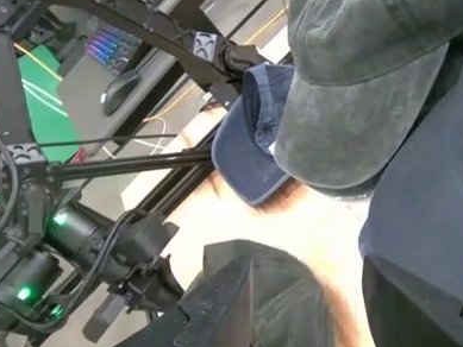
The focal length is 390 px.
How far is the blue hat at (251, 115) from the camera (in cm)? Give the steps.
True size ≈ 21.3 cm
Opposite edges: (248, 203), (254, 67)
Size in the image = sqrt((254 - 248)^2 + (203 - 67)^2) = 136 px
Depth = focal length * true size / size in the image = 390 * 21.3 / 136 = 61.1 cm
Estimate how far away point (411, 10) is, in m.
0.218
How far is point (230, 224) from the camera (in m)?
0.610
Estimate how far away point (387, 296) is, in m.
0.086
